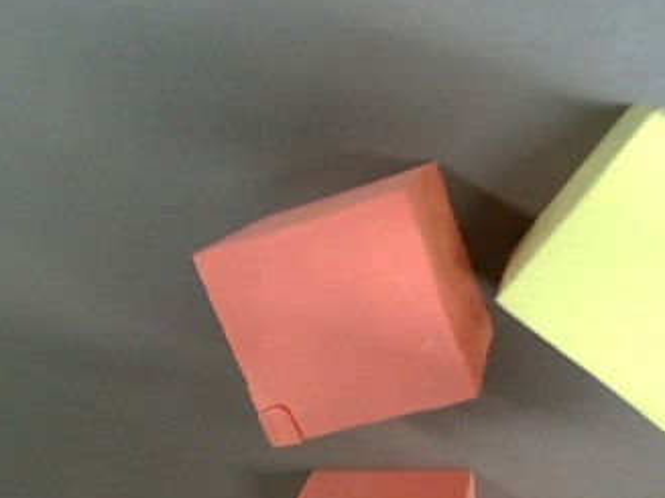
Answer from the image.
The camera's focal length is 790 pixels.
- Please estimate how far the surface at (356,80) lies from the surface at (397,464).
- Close to 13.2 cm.
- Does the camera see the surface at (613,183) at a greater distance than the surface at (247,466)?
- No
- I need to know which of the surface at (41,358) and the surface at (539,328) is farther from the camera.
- The surface at (41,358) is further.
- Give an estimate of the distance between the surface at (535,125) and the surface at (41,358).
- About 19.7 cm.
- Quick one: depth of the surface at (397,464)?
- Around 27.5 cm.
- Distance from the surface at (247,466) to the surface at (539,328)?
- Around 14.1 cm, point to point.
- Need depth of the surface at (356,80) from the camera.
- It's 25.3 cm away.
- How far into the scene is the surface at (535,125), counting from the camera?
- Around 24.1 cm.
